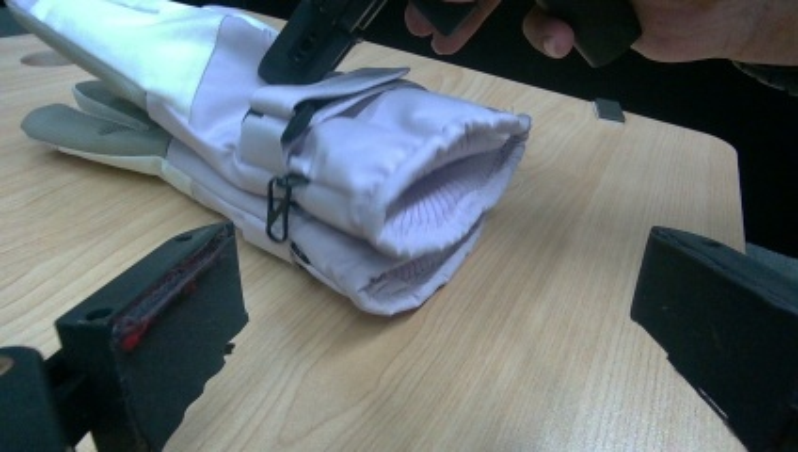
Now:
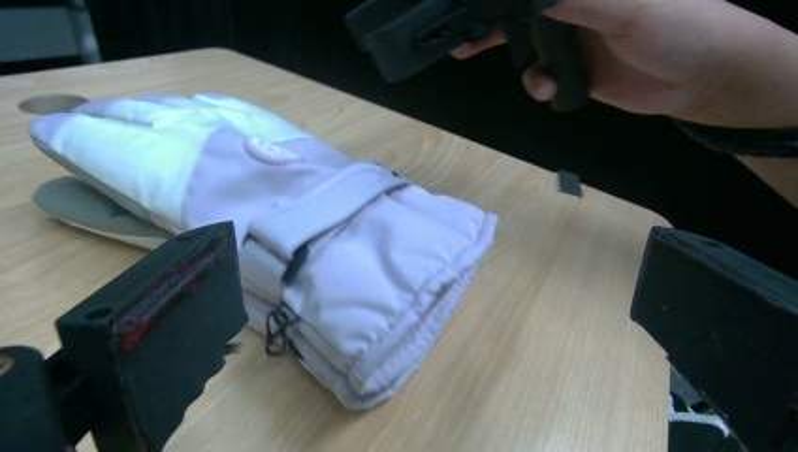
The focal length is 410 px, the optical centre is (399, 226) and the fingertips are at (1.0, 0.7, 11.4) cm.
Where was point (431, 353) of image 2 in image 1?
[460, 270]
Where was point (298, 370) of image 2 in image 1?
[307, 281]
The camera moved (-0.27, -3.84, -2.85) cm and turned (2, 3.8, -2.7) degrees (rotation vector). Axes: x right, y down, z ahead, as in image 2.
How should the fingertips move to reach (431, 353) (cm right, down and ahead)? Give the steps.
Same point in image 1: (460, 270)
Lens distortion: small
Without the rotation = (460, 270) rotated by (-2, -3.8, 2.7) degrees = (430, 286)
Parallax in y = 286 - 353 = -67 px
Pixels from centre = 286 - 226 = 60 px
Depth = (focal length × move down - pixels from centre × move ahead) / parallax = (410 × (-3.84) - 60 × (-2.85)) / (-67) = (-1574.4 - (-171)) / (-67) = -1403.4 / (-67) = 20.9 cm
Right of the camera = (x - centre x) × depth / focal length = (431 - 399) × 20.9 / 410 = 1.6 cm
Down from the camera = (y - centre y) × depth / focal length = (353 - 226) × 20.9 / 410 = 6.5 cm
From the fingertips = (right, down, depth) - fingertips = (1.6, 6.5, 20.9) - (1.0, 0.7, 11.4) = (0.6, 5.8, 9.5) cm
Between the fingers? no
